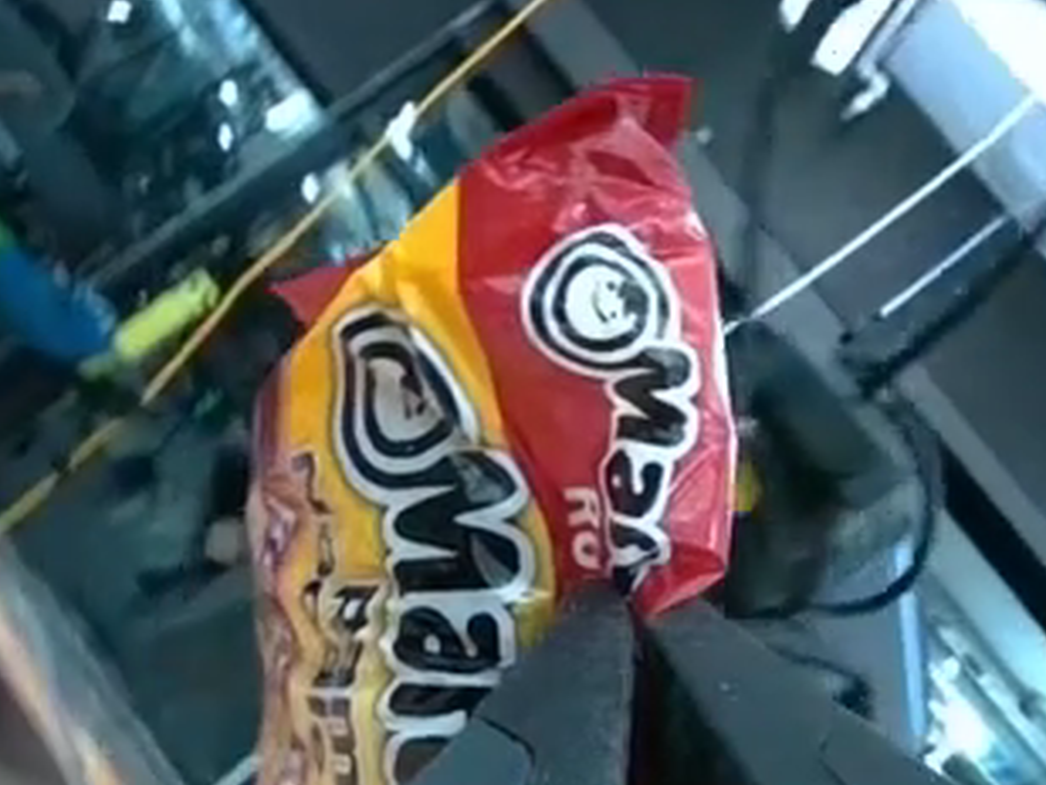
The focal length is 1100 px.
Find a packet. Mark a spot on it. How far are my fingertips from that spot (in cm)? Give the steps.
Where the fingertips would meet: pixel (619, 619), depth ≈ 11.0 cm
Packet: pixel (495, 417), depth ≈ 11.1 cm
Forward = object depth - fingertip depth = 11.1 - 11.0 = 0.1 cm
Right of the fingertips ≈ -1.2 cm
Down from the fingertips ≈ -2.0 cm
Total distance = √(forward² + right² + down²) = √(0.1² + (-1.2)² + (-2.0)²) = 2.3 cm
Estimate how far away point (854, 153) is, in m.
3.095
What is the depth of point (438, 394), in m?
0.113
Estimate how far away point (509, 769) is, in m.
0.067
